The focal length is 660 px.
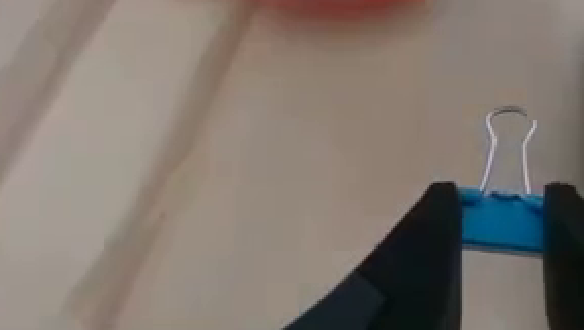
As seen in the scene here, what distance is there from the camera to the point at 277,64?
9.11 inches

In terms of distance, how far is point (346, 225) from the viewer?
0.668ft

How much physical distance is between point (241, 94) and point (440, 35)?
75 millimetres

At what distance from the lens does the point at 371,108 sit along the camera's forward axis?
0.22 metres

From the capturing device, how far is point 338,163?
213mm

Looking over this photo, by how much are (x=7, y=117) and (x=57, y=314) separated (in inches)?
2.61

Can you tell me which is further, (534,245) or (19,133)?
(19,133)

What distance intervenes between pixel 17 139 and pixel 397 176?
0.380ft

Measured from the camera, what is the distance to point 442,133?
21.7 cm

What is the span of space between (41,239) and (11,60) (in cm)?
6.5

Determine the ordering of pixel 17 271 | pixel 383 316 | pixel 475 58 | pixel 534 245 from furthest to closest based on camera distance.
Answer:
1. pixel 475 58
2. pixel 17 271
3. pixel 534 245
4. pixel 383 316

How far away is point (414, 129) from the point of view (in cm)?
21.8

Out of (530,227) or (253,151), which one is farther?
(253,151)

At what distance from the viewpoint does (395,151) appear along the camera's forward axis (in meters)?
0.21

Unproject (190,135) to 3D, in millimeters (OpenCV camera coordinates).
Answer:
(-31, -10, 219)

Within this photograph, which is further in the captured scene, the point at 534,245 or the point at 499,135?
the point at 499,135

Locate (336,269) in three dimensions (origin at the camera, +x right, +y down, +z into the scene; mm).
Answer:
(14, 30, 198)

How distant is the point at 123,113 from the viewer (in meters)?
0.22

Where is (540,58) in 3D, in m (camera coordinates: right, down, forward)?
(0.092, -0.039, 0.231)

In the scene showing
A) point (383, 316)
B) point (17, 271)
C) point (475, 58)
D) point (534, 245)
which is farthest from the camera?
point (475, 58)

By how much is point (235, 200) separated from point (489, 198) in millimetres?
115

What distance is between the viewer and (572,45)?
0.23 m

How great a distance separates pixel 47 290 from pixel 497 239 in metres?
0.14
